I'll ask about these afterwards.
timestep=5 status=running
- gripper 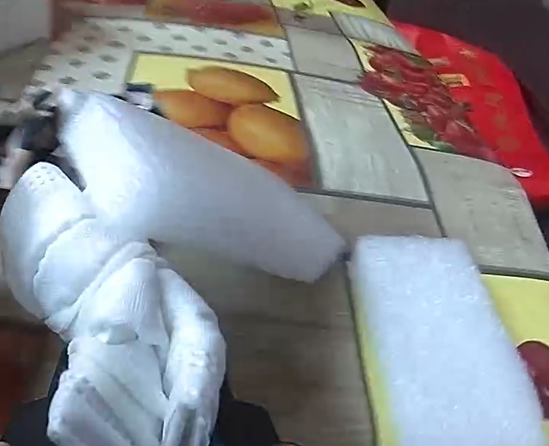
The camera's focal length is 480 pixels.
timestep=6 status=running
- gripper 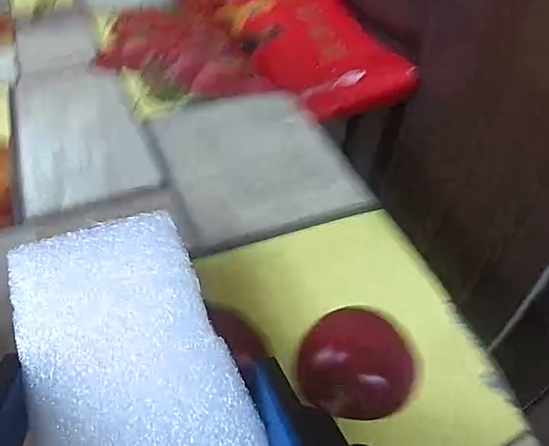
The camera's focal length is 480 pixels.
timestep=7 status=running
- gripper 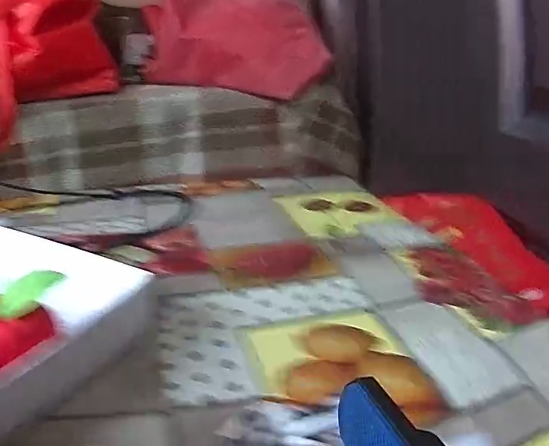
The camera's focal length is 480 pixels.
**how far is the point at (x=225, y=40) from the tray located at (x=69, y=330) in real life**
0.540 m

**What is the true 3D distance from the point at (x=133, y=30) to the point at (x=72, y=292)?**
0.649 m

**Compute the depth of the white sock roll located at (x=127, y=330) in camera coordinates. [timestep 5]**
0.087 m

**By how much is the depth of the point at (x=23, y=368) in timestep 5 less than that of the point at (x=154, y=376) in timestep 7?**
0.140 m

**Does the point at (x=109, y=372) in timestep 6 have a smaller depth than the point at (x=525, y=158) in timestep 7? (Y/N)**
Y

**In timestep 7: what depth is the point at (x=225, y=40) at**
0.656 m

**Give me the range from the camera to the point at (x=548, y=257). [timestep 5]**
0.220 m

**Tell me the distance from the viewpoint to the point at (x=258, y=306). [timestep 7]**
0.339 m

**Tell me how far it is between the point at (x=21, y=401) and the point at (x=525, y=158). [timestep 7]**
0.706 m

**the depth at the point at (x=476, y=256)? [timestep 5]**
0.206 m

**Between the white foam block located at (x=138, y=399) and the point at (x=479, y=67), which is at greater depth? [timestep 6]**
the point at (x=479, y=67)

